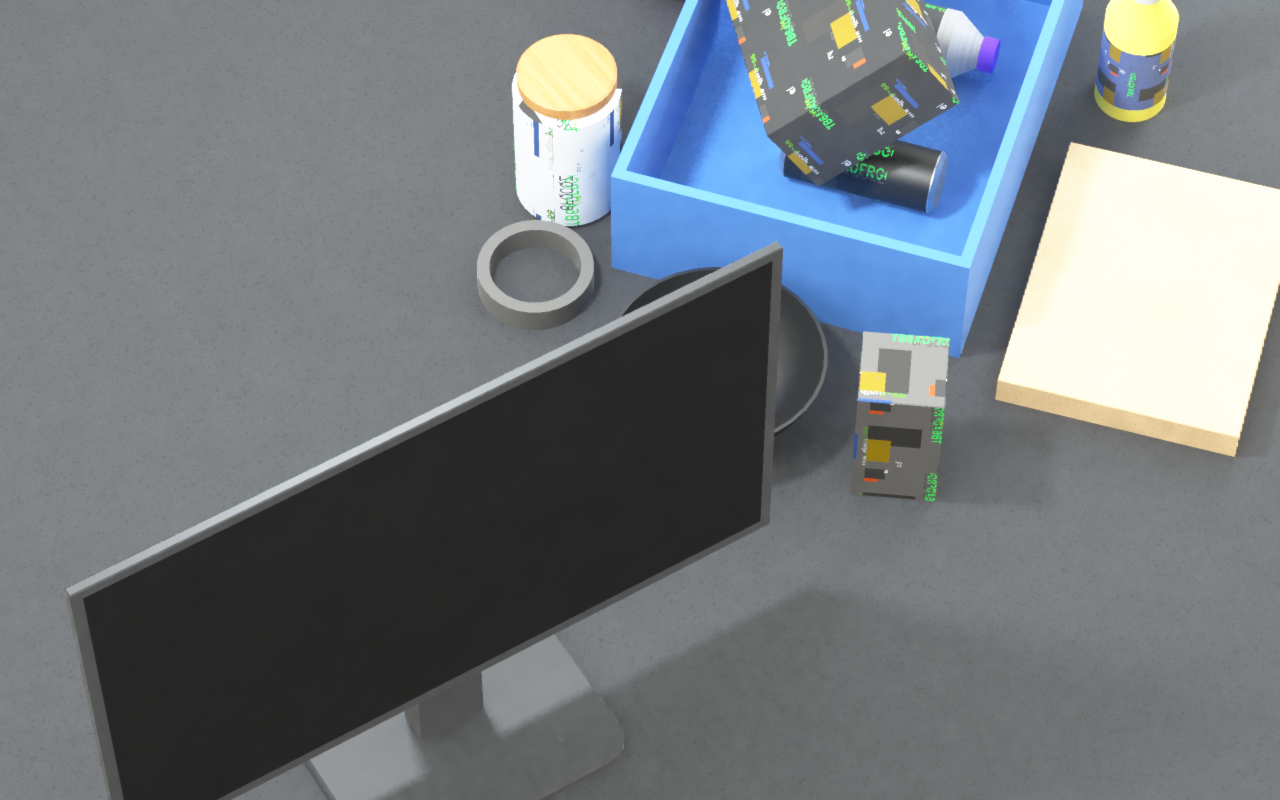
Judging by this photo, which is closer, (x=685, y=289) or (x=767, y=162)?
(x=685, y=289)

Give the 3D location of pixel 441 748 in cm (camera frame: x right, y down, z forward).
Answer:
(-15.1, 26.5, 306.0)

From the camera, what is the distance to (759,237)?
3.246m

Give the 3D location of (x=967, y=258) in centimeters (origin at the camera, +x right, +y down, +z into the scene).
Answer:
(26.0, -11.2, 319.7)

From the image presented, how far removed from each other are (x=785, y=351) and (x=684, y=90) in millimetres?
271

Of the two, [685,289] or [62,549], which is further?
[62,549]

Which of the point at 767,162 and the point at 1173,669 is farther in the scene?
the point at 767,162

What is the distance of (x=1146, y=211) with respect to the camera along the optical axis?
10.965 ft

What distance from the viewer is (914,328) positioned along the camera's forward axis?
3.276m

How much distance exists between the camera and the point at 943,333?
326.9 centimetres

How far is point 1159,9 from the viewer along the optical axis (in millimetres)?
3345

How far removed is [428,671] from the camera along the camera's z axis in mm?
2973

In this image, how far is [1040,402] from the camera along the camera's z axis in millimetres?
3248

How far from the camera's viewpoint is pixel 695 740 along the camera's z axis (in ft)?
10.091

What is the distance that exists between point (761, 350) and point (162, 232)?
0.680 m

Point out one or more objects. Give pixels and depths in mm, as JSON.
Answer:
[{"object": "box", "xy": [900, 415], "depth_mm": 3115}]

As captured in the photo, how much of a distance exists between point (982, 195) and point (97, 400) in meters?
0.758

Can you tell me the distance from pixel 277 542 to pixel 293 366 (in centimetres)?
56.4
